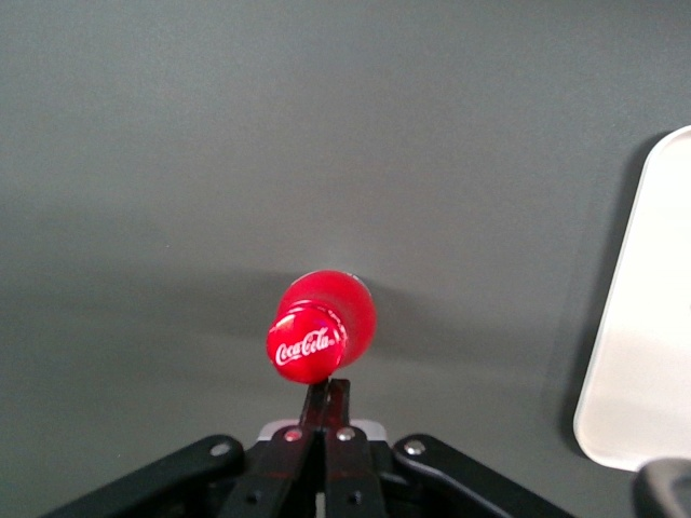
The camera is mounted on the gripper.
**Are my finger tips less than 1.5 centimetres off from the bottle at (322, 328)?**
no

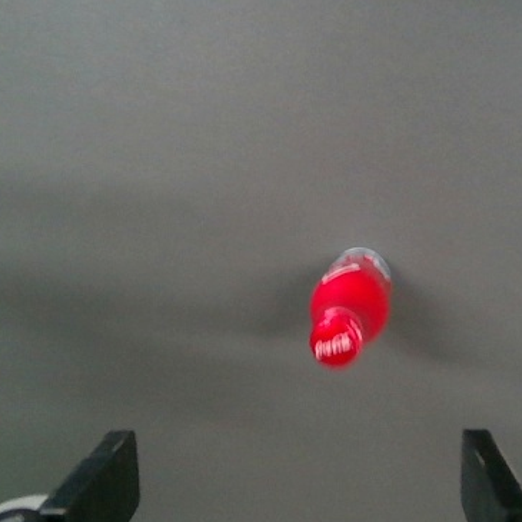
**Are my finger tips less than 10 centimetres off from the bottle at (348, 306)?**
no

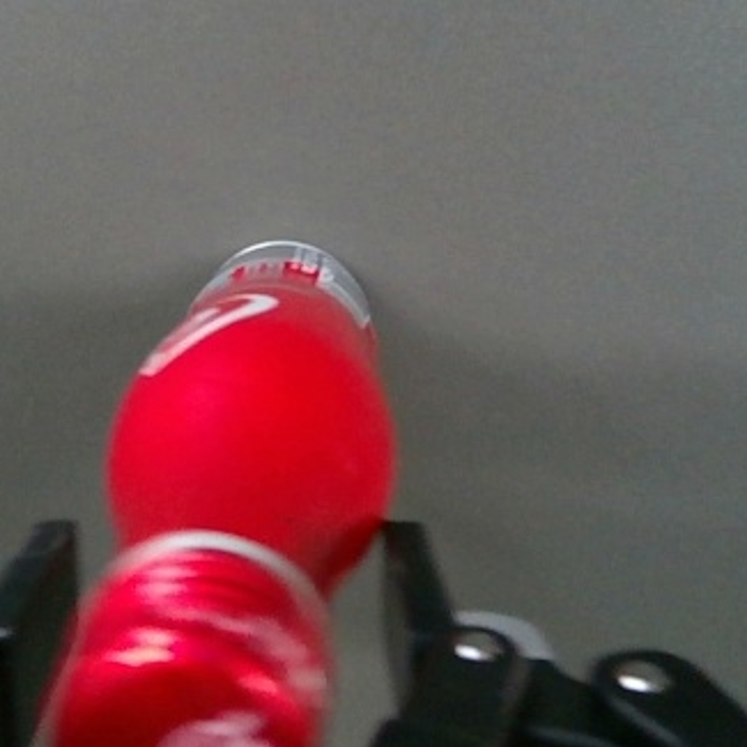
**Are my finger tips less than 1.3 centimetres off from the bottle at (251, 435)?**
no

